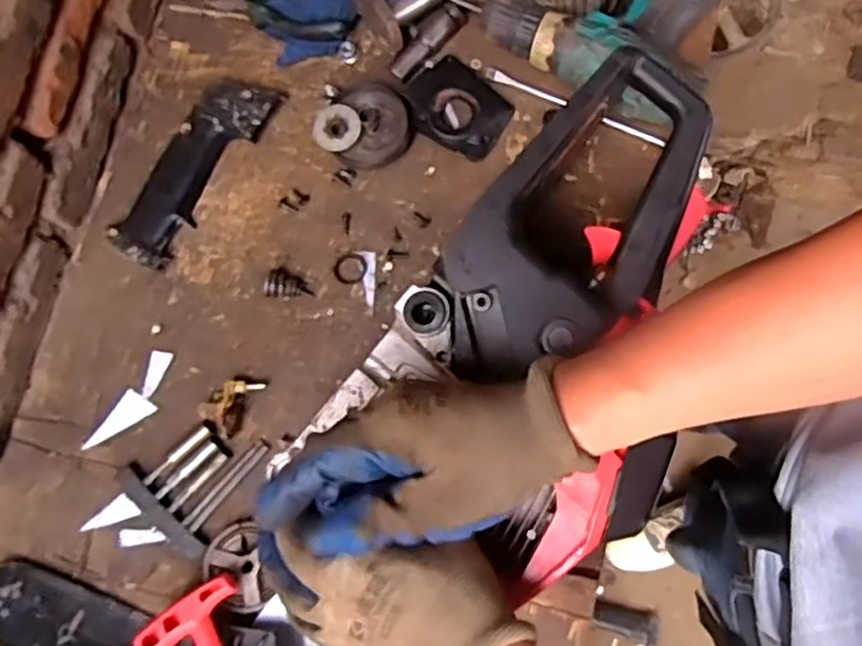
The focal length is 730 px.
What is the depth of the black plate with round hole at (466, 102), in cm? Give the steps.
Edges: (411, 80), (499, 138)
Actual span ~ 8.8 cm
Span in the image = sqrt((499 - 411)**2 + (138 - 80)**2) = 105 px
Depth = focal length * actual span / span in the image = 730 * 8.8 / 105 = 61.2 cm
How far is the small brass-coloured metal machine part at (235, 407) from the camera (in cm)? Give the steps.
Edges: (257, 378), (221, 436)
Actual span ~ 5.3 cm
Span in the image = sqrt((257 - 221)**2 + (436 - 378)**2) = 68 px
Depth = focal length * actual span / span in the image = 730 * 5.3 / 68 = 56.9 cm
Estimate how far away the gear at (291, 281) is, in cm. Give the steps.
Edges: (262, 290), (314, 290)
Actual span ~ 4.1 cm
Span in the image = 314 - 262 = 52 px
Depth = focal length * actual span / span in the image = 730 * 4.1 / 52 = 57.6 cm
